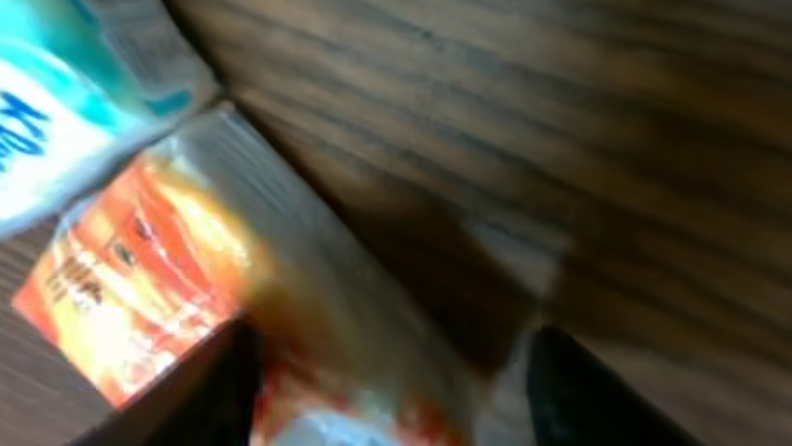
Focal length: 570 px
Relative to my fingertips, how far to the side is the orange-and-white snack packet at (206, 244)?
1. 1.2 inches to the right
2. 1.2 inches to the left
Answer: 2. 1.2 inches to the left
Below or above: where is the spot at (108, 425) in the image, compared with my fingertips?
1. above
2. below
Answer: 2. below
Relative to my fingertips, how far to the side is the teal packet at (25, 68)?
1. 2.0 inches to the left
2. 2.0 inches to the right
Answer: 1. 2.0 inches to the left
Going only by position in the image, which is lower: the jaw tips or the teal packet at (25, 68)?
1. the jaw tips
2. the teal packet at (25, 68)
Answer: 1. the jaw tips
